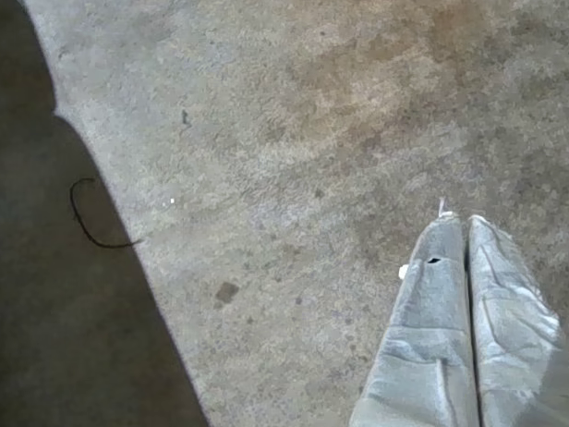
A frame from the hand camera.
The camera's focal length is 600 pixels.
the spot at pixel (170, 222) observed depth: 66.7 centimeters
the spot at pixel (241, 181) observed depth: 65.8 centimeters
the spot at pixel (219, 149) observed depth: 67.1 centimeters
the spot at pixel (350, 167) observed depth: 63.5 centimeters
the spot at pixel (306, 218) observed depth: 63.5 centimeters
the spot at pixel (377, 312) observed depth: 59.9 centimeters
